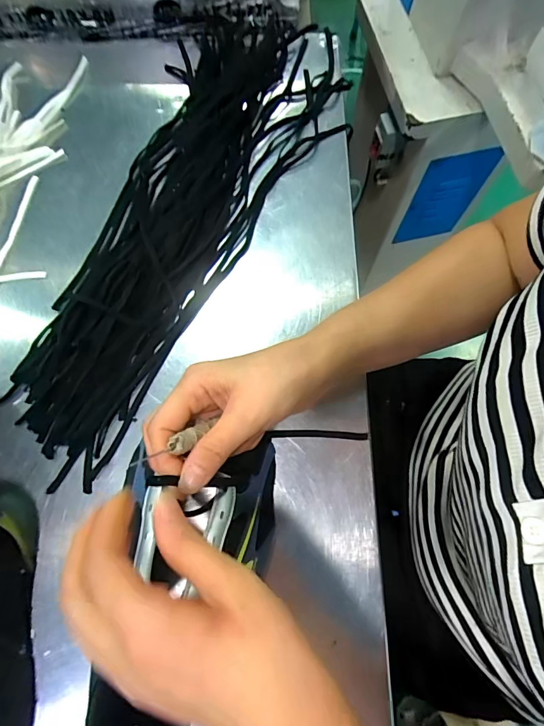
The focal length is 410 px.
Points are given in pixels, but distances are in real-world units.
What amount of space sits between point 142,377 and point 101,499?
0.109 m

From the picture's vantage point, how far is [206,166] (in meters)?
0.420

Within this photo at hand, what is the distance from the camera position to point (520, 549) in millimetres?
194

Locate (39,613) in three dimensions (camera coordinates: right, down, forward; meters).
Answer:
(-0.184, 0.198, 0.320)

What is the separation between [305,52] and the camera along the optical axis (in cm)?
50.2

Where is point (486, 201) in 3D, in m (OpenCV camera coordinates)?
(0.450, -0.338, 0.857)

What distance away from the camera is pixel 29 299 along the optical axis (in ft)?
1.286

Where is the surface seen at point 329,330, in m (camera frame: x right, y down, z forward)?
(0.039, -0.022, 0.274)

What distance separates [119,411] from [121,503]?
0.164 meters

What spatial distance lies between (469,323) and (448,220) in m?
0.681

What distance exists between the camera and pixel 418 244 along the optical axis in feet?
3.068

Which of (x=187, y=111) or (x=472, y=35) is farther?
(x=472, y=35)

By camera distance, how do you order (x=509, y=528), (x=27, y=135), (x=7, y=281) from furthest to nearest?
(x=27, y=135), (x=7, y=281), (x=509, y=528)

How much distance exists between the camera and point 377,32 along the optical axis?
0.673 meters

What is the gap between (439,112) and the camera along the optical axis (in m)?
0.610

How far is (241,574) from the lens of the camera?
0.626 ft

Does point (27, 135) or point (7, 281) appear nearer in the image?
point (7, 281)

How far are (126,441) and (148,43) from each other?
48.0 cm

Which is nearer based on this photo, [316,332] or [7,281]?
[316,332]

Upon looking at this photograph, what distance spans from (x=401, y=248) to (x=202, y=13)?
0.606 m

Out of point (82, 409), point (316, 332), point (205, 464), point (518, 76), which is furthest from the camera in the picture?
point (518, 76)

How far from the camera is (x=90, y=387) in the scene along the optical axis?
36.0 cm

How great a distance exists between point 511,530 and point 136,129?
0.498 meters
